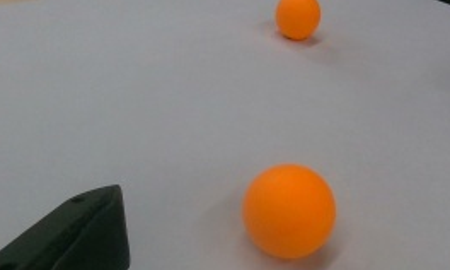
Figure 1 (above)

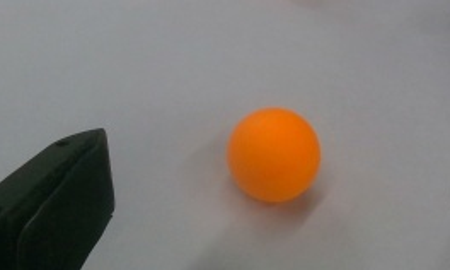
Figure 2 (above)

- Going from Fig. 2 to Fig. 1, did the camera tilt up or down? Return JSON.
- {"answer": "up"}
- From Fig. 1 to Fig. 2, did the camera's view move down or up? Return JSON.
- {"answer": "down"}
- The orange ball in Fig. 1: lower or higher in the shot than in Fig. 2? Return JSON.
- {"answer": "lower"}
